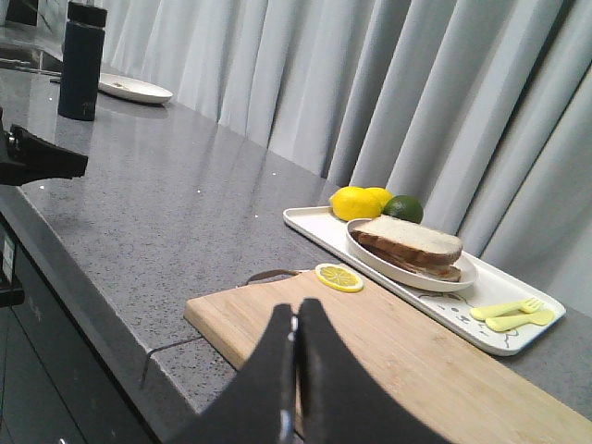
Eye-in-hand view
nearer the camera, the dark bottle at (80, 60) or the bread at (407, 237):
the bread
pixel (488, 273) depth estimate:
73.7 centimetres
greater camera distance (pixel (87, 55), pixel (278, 38)):
pixel (278, 38)
depth at pixel (389, 241):
61.5 centimetres
pixel (166, 182) distance from viewpoint:
72.9 centimetres
range to pixel (176, 101):
147.1 centimetres
camera-to-pixel (84, 368) distance:
45.5 centimetres
the dark bottle at (80, 60) → pixel (87, 55) length:
1.7 centimetres
